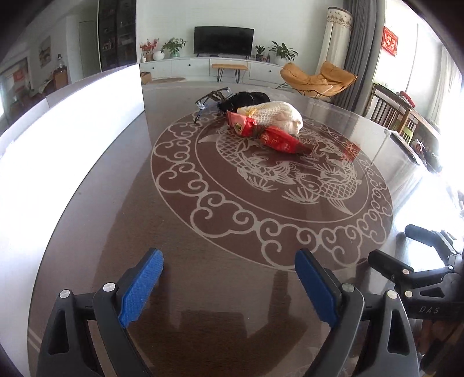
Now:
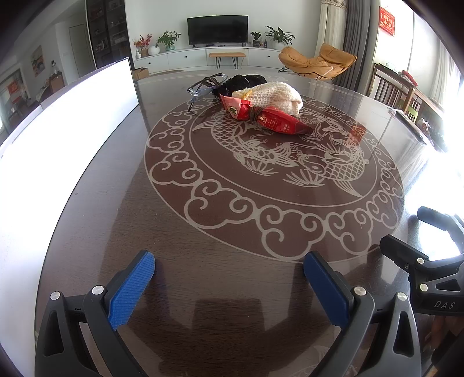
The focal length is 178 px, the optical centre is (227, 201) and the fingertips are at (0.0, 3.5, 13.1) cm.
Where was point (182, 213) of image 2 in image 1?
[188, 221]
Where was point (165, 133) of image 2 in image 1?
[171, 142]
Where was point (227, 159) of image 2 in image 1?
[231, 173]
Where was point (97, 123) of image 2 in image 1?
[105, 125]
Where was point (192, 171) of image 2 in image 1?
[198, 182]
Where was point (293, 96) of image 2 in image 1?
[295, 116]
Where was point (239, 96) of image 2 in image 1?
[245, 113]
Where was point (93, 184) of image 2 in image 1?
[97, 186]
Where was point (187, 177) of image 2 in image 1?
[193, 187]
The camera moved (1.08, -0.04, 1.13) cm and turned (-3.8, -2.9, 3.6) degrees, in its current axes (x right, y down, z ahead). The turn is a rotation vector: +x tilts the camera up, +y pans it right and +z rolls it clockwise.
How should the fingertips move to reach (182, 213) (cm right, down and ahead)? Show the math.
Match in image 1: (188, 221)
Lens distortion: small
Corrected for the turn = (188, 221) rotated by (3.8, 2.9, -3.6) degrees = (198, 211)
Shift in x = 198 - 182 = 16 px
Pixels from centre = 198 - 227 = -29 px
Depth = (focal length * move right - pixels from centre * move ahead) / shift = (178 * 1.08 - (-29) * 1.13) / 16 = (192.24 - (-32.77)) / 16 = 225.01 / 16 = 14.1 cm
Right of the camera = (x - centre x) * depth / focal length = (182 - 227) * 14.1 / 178 = -3.6 cm
Down from the camera = (y - centre y) * depth / focal length = (213 - 201) * 14.1 / 178 = 1.0 cm
From the fingertips = (right, down, depth) - fingertips = (-3.6, 1.0, 14.1) - (0.0, 3.5, 13.1) = (-3.6, -2.5, 1.0) cm
Would closing now pinch that exact spot? no
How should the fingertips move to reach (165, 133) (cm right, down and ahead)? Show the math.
Match in image 1: (171, 142)
Lens distortion: too large to triangulate
Depth by eye ≈ 20.5 cm
Right of the camera ≈ -7.8 cm
Down from the camera ≈ -8.6 cm
From the fingertips = (right, down, depth) - fingertips = (-7.8, -8.6, 20.5) - (0.0, 3.5, 13.1) = (-7.8, -12.1, 7.4) cm
Would closing now pinch that exact spot? no
